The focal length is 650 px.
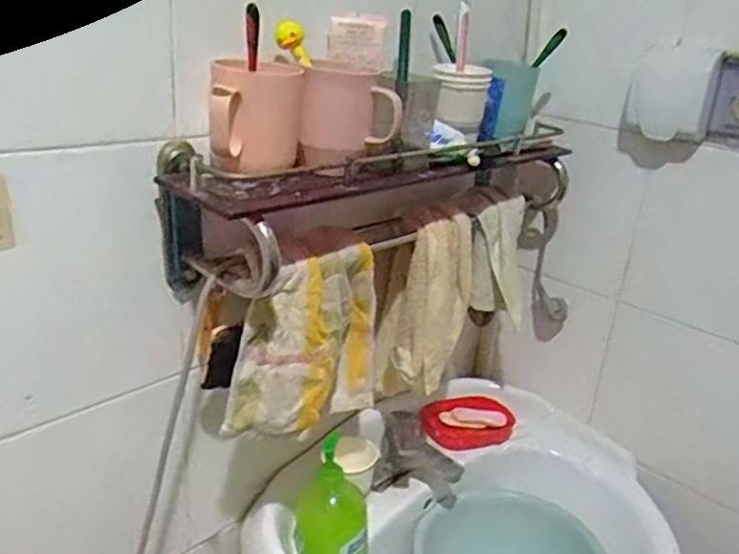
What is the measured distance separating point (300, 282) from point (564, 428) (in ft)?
1.982

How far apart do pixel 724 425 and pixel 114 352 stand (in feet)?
2.800

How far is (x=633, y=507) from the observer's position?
35.42 inches

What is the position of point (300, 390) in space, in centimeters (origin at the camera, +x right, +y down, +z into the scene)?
(-6.9, 11.4, 66.0)

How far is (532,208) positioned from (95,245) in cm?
57.9

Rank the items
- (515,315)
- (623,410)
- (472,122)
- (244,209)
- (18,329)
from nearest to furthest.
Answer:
1. (244,209)
2. (18,329)
3. (472,122)
4. (515,315)
5. (623,410)

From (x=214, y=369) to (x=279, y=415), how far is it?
0.082 meters

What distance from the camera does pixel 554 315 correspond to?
1023 mm

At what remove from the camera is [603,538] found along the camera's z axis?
89.0 cm

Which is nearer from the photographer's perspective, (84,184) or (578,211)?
(84,184)

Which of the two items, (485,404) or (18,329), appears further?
(485,404)

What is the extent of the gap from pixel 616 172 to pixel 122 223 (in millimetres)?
692

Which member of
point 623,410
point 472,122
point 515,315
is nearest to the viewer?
point 472,122

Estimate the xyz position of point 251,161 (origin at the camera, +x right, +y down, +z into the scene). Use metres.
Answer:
(-0.108, -0.106, 0.608)

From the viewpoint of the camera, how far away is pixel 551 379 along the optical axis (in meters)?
1.155

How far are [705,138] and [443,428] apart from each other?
56.7cm

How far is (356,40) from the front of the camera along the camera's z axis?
0.675 m

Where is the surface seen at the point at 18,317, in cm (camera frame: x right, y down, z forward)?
(-33.2, 3.9, 63.2)

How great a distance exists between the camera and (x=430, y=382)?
0.838m

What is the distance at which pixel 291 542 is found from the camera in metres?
0.799

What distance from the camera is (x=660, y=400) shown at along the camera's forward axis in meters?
1.022

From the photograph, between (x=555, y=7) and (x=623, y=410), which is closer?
(x=555, y=7)

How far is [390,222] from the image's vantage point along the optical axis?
83.5 cm
